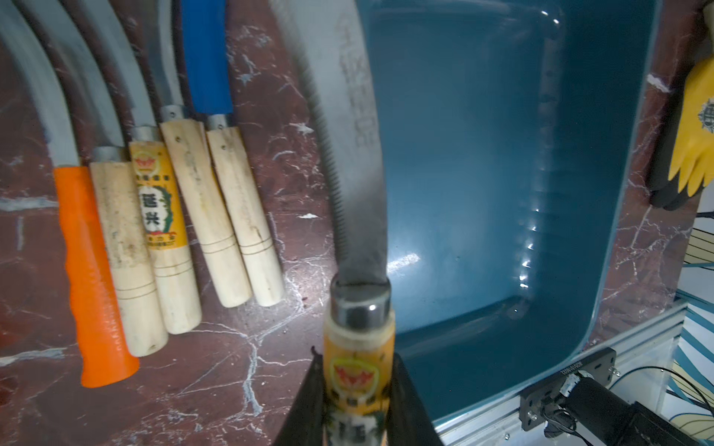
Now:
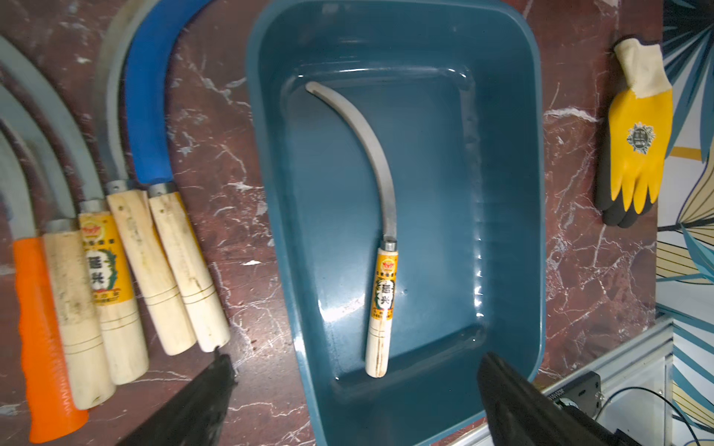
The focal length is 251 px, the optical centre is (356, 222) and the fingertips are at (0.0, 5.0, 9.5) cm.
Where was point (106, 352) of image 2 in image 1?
[161, 300]
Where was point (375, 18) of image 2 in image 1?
out of view
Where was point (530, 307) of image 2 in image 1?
[587, 284]
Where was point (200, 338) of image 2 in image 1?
[257, 291]
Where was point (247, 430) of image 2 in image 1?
[293, 385]
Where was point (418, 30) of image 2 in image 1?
out of view
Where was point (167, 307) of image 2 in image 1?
[226, 256]
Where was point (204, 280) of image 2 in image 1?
[264, 231]
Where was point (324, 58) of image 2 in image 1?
out of view
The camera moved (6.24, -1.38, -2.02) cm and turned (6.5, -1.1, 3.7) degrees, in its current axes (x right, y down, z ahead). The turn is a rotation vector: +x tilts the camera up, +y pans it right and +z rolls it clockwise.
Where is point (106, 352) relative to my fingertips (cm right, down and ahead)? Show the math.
Same point in image 1: (161, 300)
Lens distortion: small
With the camera's turn undone = (161, 300) rotated by (-6.5, 1.1, -3.7) degrees = (166, 344)
Disparity in x = 166 - 106 = 60 px
Pixels from centre = 166 - 356 = -190 px
Depth = (focal length * move right - pixels from centre * move ahead) / disparity = (251 * 6.24 - (-190) * (-2.02)) / 60 = (1566.24 - 383.8) / 60 = 1182.44 / 60 = 19.7 cm
Right of the camera ≈ -19.7 cm
Down from the camera ≈ 9.6 cm
Offset = (right, down, depth) - fingertips = (-19.7, 9.6, 19.7) - (0.0, 5.0, 9.5) = (-19.7, 4.6, 10.2) cm
Between the fingers? no
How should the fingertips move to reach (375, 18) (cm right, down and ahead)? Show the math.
Same point in image 1: out of view, so can't triangulate
Depth by eye ≈ 18.9 cm
Right of the camera ≈ 1.4 cm
Down from the camera ≈ -14.5 cm
Offset = (right, down, depth) - fingertips = (1.4, -14.5, 18.9) - (0.0, 5.0, 9.5) = (1.4, -19.5, 9.4) cm
Between the fingers? no
